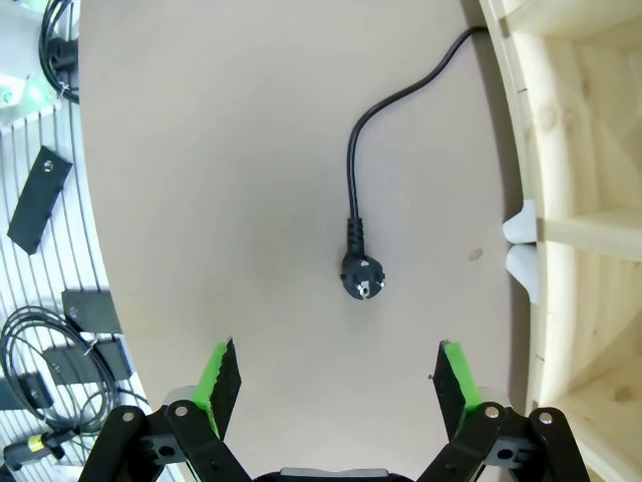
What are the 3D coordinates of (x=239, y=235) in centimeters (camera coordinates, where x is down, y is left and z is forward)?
(-1.2, 7.2, 31.2)

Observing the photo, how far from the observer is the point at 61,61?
1.172ft

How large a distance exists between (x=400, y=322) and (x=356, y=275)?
0.278 feet

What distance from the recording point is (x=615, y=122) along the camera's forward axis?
266mm

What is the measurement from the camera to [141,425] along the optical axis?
0.086m

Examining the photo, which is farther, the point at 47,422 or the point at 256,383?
the point at 47,422

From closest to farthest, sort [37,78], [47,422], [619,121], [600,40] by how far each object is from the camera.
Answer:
[600,40] < [619,121] < [37,78] < [47,422]

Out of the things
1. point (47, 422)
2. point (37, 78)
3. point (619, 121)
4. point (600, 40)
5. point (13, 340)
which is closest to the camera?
point (600, 40)

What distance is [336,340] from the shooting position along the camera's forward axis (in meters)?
0.336

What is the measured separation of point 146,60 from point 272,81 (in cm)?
12.2

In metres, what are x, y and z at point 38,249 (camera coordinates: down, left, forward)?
(0.000, 0.413, 0.418)

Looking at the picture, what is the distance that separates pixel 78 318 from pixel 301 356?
1.111ft

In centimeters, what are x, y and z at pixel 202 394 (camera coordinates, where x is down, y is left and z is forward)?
(4.4, 3.7, 10.2)

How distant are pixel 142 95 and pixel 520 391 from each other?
1.702 ft

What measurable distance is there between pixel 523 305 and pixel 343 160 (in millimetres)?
251

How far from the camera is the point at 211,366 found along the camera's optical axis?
0.383 feet

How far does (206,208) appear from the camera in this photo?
30.5 cm

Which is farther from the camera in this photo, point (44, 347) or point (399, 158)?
point (44, 347)

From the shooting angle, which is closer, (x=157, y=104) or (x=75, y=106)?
(x=157, y=104)

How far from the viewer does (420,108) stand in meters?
0.315

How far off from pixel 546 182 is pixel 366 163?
0.525ft

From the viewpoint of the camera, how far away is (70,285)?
0.430 m

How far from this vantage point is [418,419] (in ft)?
1.188
